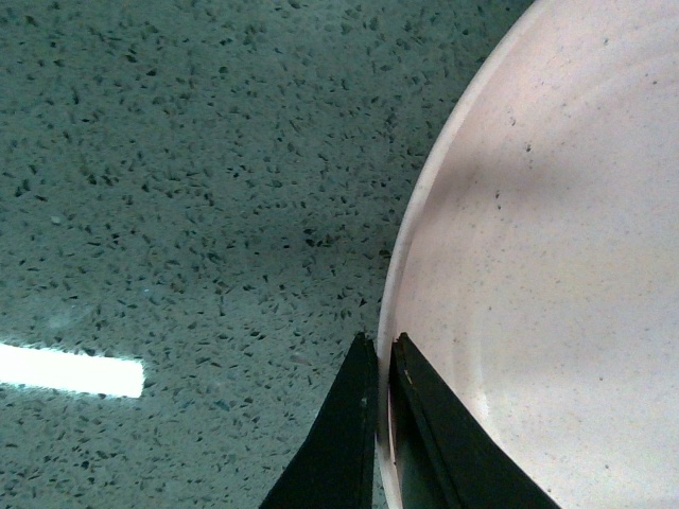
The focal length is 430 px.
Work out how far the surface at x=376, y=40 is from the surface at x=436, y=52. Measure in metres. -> 0.017 metres
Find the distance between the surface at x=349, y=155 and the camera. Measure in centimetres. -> 11.9 centimetres
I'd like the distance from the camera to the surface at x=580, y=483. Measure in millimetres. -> 130 millimetres
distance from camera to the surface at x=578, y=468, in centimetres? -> 12.9 centimetres
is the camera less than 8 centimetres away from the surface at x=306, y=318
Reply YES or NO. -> NO
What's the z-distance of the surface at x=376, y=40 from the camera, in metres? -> 0.115 metres
